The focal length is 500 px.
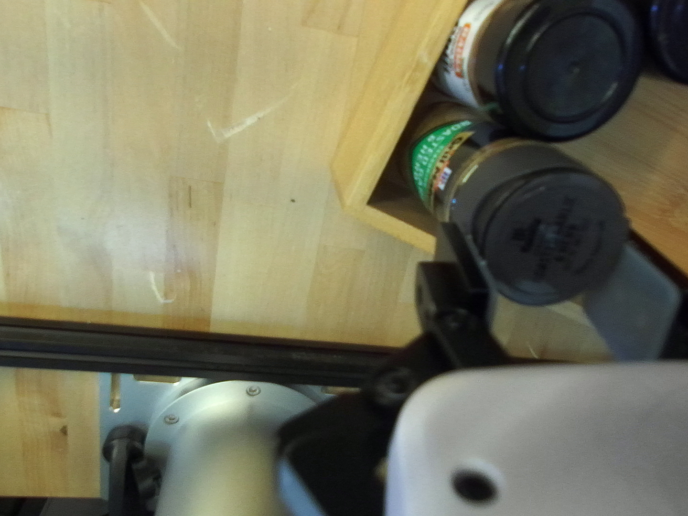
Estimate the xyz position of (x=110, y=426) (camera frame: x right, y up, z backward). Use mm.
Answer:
(-152, -110, -325)

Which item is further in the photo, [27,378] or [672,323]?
[27,378]

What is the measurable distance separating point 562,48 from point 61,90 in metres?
0.22

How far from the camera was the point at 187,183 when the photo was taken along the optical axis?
26.6cm

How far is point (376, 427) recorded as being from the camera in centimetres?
10.5

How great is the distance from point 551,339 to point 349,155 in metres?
0.21

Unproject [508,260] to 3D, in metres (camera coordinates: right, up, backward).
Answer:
(0.045, -0.001, -0.140)

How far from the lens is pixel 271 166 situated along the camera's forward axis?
267 millimetres

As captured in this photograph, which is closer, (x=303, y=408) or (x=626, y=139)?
(x=626, y=139)

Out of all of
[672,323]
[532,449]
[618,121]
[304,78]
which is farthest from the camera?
[618,121]

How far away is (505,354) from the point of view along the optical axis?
110mm

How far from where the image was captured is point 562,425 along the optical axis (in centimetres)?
8.0

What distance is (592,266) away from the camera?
0.470 ft

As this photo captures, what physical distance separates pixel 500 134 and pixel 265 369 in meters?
0.21

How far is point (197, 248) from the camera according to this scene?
11.18 inches

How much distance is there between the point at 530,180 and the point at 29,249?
261mm

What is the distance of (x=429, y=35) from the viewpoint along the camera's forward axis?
18.7cm

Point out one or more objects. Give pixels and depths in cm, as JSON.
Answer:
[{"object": "black-capped jar", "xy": [567, 68], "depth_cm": 14.5}, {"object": "green-labelled jar", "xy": [445, 157], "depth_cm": 17.3}]
